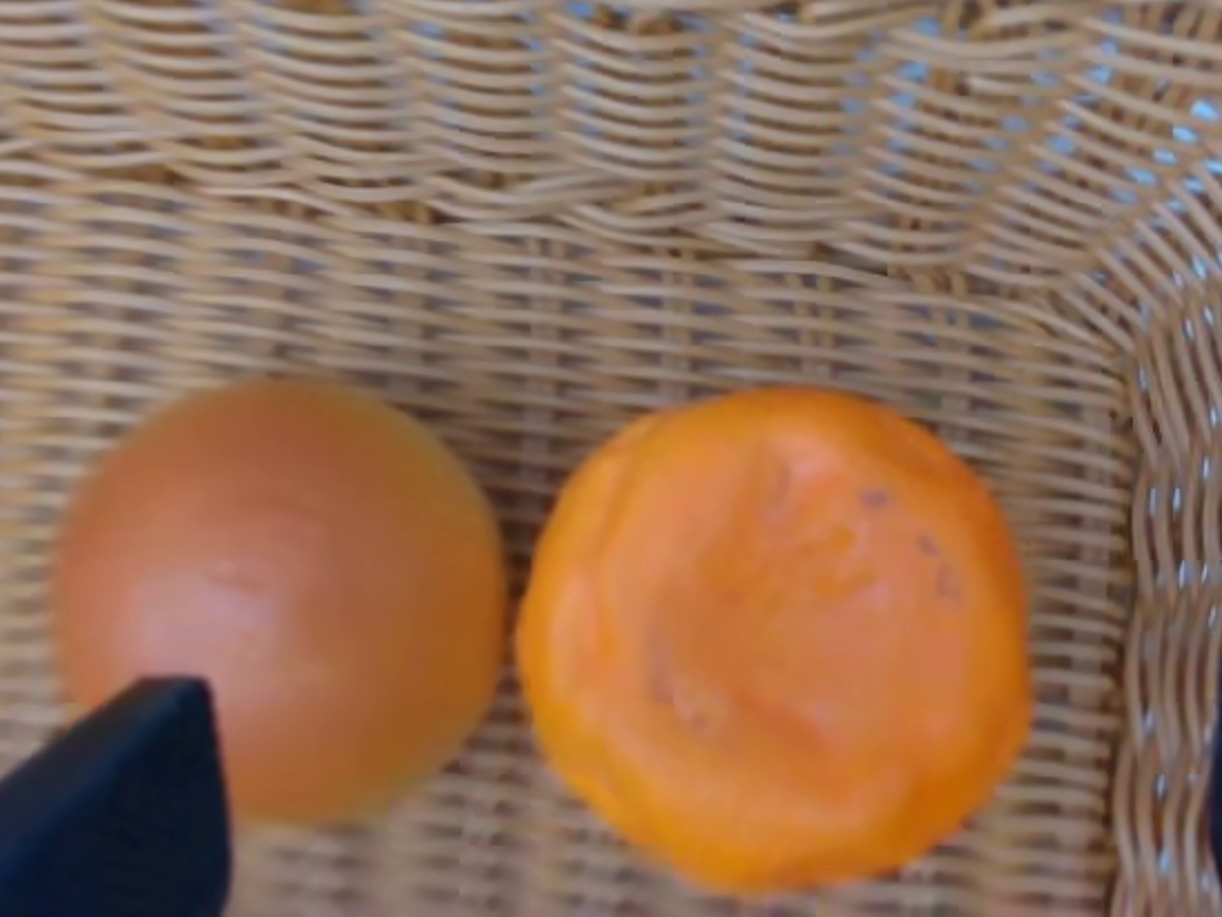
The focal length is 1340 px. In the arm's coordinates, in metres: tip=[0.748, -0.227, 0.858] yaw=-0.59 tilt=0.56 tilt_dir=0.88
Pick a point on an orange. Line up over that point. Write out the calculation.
Orange: at (774, 628)
Where the gripper would land: (673, 693)
Offset right in the image ≈ 0.015 m
Offset up in the image ≈ 0.009 m
Image right, in the arm's axes = (cos(yaw), sin(yaw)) = (cos(-0.59), sin(-0.59)) = (0.831, -0.556)
Image up, in the arm's axes = (-sin(yaw), cos(yaw)) = (0.556, 0.831)
Move = offset right × image right + offset up × image up = 0.015 × (0.831, -0.556) + 0.009 × (0.556, 0.831) = (0.017, -0.001) m
Goal = tip + move = (0.748, -0.227) + (0.017, -0.001) = (0.765, -0.228) m
Length of the move = √(0.017² + (-0.001)²) = 0.017 m
Lined up already (within 0.02 m)? 0.017 < 0.02, so yes
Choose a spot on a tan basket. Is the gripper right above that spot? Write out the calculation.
Tan basket: at (632, 114)
Where the gripper would land: (673, 693)
Offset right in the image ≈ -0.004 m
Offset up in the image ≈ 0.095 m
Image right, in the arm's axes = (cos(yaw), sin(yaw)) = (cos(-0.59), sin(-0.59)) = (0.831, -0.556)
Image up, in the arm's axes = (-sin(yaw), cos(yaw)) = (0.556, 0.831)
Move = offset right × image right + offset up × image up = -0.004 × (0.831, -0.556) + 0.095 × (0.556, 0.831) = (0.049, 0.081) m
Goal = tip + move = (0.748, -0.227) + (0.049, 0.081) = (0.797, -0.146) m
Length of the move = √(0.049² + 0.081²) = 0.095 m
Lined up (within 0.02 m)? 0.095 ≥ 0.02, so no
